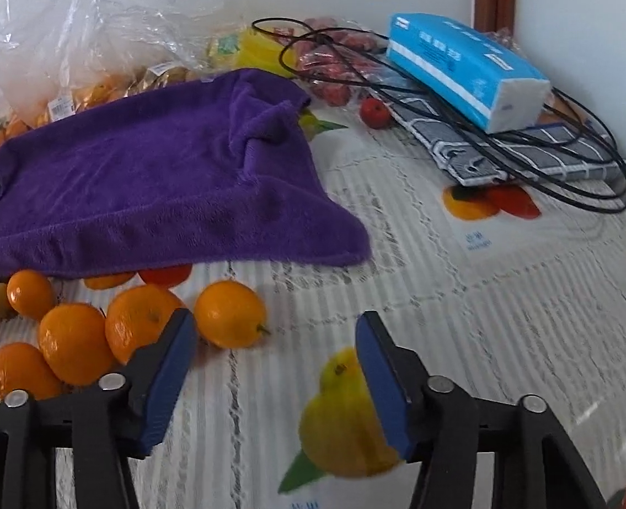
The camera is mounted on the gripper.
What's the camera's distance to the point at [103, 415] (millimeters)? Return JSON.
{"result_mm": 58}
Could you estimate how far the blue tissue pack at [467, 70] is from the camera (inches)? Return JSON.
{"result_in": 9.2}
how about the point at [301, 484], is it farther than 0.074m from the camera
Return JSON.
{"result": true}
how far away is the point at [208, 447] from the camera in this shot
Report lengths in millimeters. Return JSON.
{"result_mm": 126}
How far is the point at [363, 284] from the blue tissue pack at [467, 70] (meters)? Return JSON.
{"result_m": 0.203}
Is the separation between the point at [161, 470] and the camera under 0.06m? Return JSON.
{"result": false}
